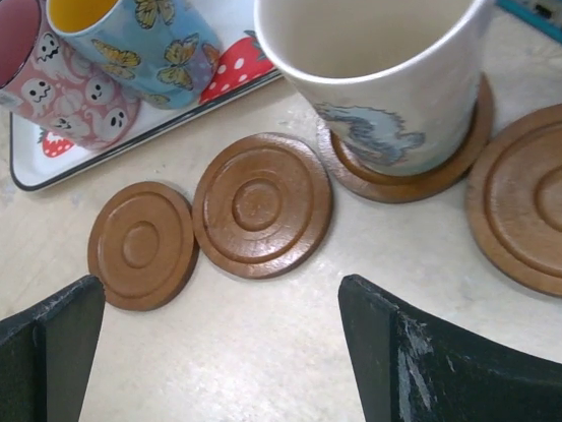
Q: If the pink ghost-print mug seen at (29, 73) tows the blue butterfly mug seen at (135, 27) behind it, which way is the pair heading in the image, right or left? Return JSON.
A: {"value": "left"}
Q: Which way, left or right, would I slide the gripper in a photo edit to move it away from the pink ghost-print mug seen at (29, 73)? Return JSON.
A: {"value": "right"}
